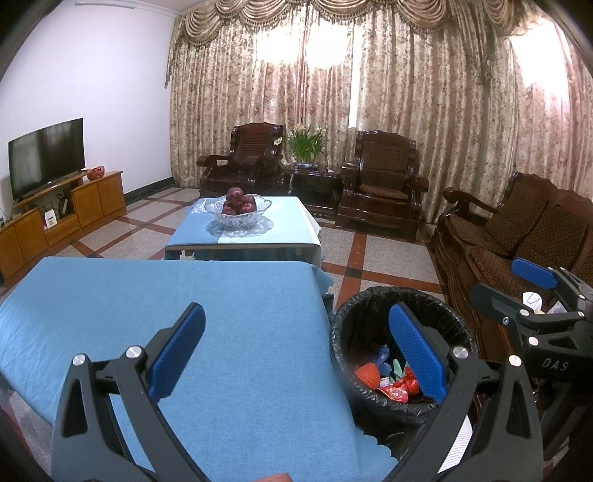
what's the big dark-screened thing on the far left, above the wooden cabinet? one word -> TV
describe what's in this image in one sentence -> A living room with dark wooden seating, patterned curtains, a TV on a wooden cabinet, blue-covered tables, a bowl of dark red fruit and a black-lined trash bin, with black and blue robot grippers in the foreground.
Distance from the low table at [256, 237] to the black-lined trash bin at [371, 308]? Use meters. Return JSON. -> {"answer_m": 0.47}
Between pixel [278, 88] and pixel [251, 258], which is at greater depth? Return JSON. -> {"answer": "pixel [278, 88]"}
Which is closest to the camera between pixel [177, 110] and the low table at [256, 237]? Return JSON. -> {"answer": "low table at [256, 237]"}
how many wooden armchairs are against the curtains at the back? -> There are two armchairs at the back.
